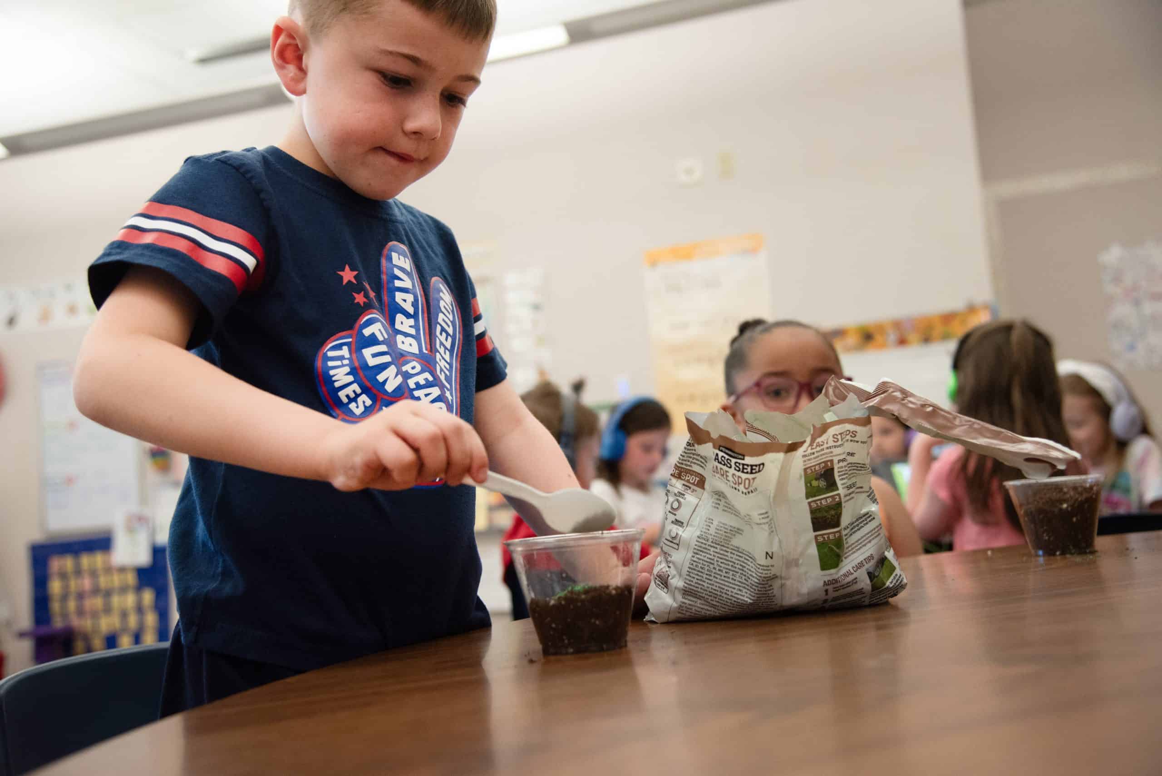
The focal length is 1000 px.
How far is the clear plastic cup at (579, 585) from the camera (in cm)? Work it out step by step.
Edge pixels: (515, 562), (650, 562)
True size ~ 9.1 cm
Size in the image = 650 - 515 = 135 px
Depth = focal length * true size / size in the image = 1000 * 9.1 / 135 = 67.4 cm
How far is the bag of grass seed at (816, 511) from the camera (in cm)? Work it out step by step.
Edge pixels: (666, 495), (1079, 460)
True size ~ 32.1 cm
Size in the image = sqrt((1079 - 666)**2 + (495 - 460)**2) = 414 px
Depth = focal length * true size / size in the image = 1000 * 32.1 / 414 = 77.5 cm
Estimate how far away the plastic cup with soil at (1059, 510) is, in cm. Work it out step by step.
Edge pixels: (1006, 486), (1101, 486)
True size ~ 9.8 cm
Size in the image = 1101 - 1006 = 95 px
Depth = focal length * true size / size in the image = 1000 * 9.8 / 95 = 103.2 cm
